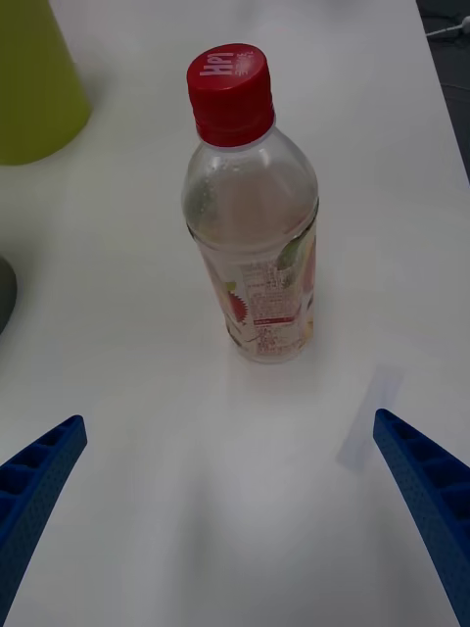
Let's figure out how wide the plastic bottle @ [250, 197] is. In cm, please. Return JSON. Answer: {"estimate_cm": 6.5}
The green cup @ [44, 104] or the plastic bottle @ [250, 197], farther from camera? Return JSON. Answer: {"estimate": "green cup"}
